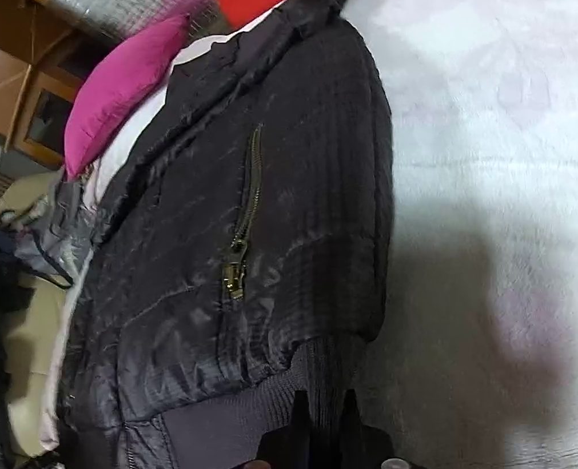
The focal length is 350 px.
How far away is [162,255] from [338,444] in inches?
8.41

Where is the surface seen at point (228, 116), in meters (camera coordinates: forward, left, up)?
(0.319, 0.057, 0.114)

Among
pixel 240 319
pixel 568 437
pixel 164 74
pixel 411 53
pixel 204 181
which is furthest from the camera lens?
pixel 164 74

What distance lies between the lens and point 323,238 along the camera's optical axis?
12.7 cm

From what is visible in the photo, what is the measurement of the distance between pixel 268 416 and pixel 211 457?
0.178 feet

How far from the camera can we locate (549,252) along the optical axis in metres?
0.100

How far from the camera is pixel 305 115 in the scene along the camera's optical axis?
7.44 inches

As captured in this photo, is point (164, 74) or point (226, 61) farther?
point (164, 74)

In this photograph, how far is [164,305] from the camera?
0.688 feet

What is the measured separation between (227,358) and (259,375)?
18 millimetres

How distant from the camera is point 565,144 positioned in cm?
11.1

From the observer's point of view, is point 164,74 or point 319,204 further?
point 164,74

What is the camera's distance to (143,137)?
0.424m

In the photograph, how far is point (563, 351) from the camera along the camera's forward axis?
0.083 metres

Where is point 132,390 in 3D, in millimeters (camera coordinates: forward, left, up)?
(211, 112, -103)

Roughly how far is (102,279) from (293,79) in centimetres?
34.9

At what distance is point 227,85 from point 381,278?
0.921 feet

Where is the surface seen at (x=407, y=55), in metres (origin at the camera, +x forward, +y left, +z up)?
(0.217, -0.079, 0.131)

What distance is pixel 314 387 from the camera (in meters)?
0.099

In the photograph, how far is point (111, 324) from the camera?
0.301m

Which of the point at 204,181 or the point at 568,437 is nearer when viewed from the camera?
the point at 568,437

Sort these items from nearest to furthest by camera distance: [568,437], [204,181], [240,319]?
[568,437]
[240,319]
[204,181]

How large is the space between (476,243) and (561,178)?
4.6 centimetres
